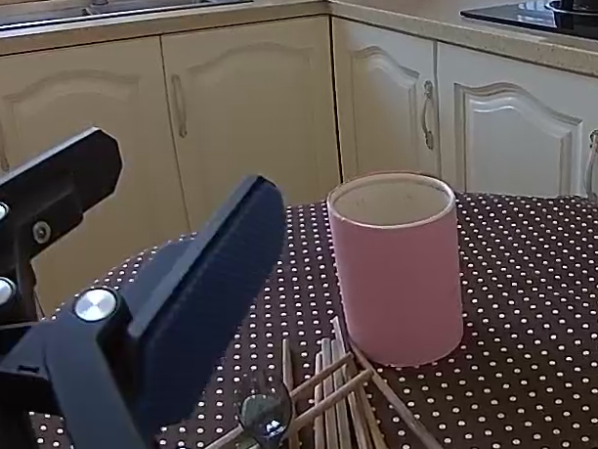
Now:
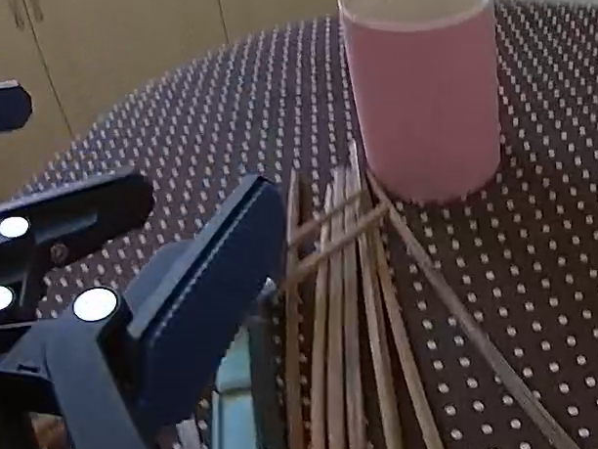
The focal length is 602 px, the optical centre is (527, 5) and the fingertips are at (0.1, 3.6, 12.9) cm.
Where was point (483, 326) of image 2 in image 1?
out of view
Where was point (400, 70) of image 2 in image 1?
[379, 260]
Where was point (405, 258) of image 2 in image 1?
[389, 411]
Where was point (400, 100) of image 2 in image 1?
[379, 284]
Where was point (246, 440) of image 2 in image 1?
out of view
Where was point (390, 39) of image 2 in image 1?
[370, 234]
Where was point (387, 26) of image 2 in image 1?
[367, 224]
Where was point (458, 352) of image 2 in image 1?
out of view
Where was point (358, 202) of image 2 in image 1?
[344, 366]
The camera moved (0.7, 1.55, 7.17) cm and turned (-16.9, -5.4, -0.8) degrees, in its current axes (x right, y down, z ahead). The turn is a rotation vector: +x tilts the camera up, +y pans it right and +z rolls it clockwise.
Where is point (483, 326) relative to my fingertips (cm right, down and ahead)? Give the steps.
Same point in image 1: out of view, so can't triangulate
Depth: about 24.1 cm
Right of the camera: about -1.9 cm
Down from the camera: about 14.4 cm
From the fingertips = (right, down, depth) - fingertips = (-1.9, 14.4, 24.1) - (0.1, 3.6, 12.9) = (-2.0, 10.8, 11.2) cm
Between the fingers? no
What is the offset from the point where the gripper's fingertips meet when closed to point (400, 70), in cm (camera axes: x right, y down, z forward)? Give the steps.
Same point in image 1: (379, 260)
Lens distortion: too large to triangulate
Depth: about 29.2 cm
Right of the camera = (x - centre x) * depth / focal length = (400 - 527) * 29.2 / 602 = -6.2 cm
Down from the camera = (y - centre y) * depth / focal length = (70 - 5) * 29.2 / 602 = 3.2 cm
From the fingertips = (right, down, depth) - fingertips = (-6.2, 3.2, 29.2) - (0.1, 3.6, 12.9) = (-6.3, -0.4, 16.3) cm
Between the fingers? no
